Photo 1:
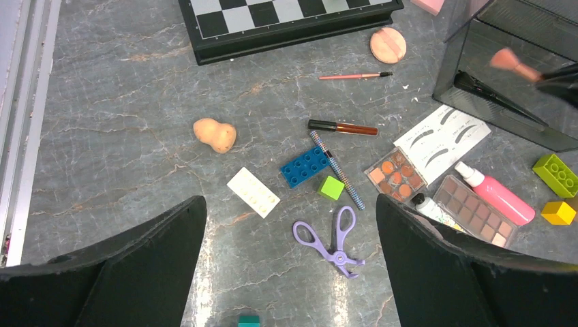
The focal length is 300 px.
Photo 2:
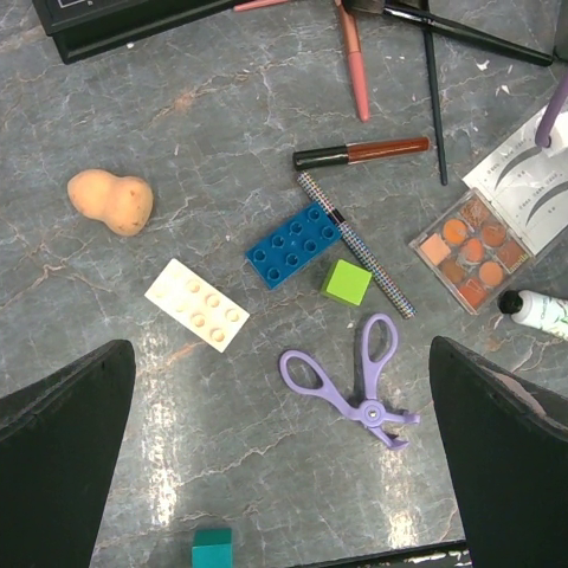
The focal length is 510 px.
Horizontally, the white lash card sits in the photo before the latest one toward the right.
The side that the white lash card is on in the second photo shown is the right.
